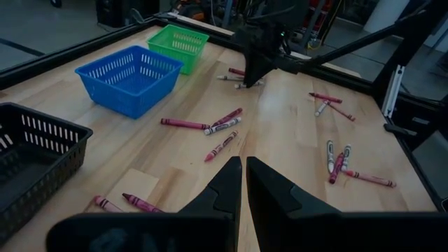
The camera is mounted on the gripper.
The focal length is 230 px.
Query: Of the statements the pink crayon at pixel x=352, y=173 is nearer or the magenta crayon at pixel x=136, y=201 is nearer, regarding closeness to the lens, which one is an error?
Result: the pink crayon is nearer
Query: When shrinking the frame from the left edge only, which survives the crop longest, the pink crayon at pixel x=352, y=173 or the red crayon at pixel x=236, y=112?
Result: the pink crayon
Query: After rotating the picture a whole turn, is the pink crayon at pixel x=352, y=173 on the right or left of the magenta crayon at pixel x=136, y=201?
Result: right
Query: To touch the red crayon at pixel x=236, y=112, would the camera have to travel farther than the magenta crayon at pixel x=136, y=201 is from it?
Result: yes
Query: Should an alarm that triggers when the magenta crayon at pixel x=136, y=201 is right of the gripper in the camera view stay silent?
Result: yes
